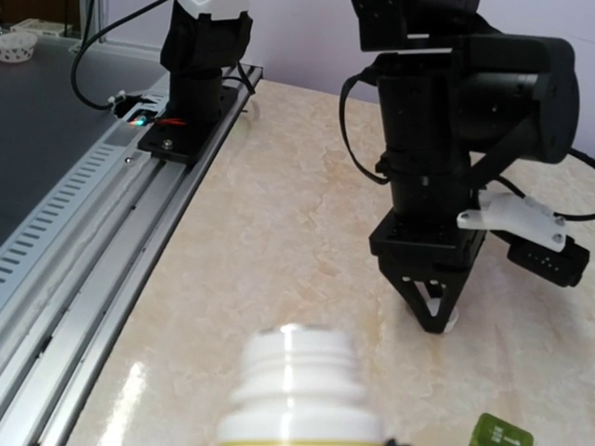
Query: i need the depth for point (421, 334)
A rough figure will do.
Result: 15 inches.
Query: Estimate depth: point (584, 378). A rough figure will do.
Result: 14 inches.
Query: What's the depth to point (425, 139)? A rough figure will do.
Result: 11 inches.
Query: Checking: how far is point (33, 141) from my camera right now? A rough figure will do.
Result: 19 inches.
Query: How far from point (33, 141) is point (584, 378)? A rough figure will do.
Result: 24 inches.
